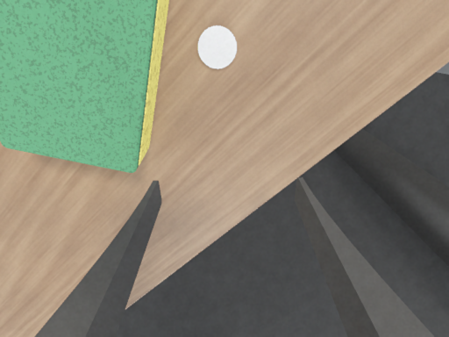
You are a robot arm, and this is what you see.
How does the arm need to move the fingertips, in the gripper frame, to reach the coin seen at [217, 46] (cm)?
left: 0.6 / up: 7.3 / forward: 4.1
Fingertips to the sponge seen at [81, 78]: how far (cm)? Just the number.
9.4
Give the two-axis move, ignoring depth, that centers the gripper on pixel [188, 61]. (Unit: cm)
left: 2.4 / up: 6.5
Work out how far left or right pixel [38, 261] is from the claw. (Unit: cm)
left: 16.8
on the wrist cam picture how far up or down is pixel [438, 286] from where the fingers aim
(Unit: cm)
down: 25.6
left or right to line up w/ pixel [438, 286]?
right
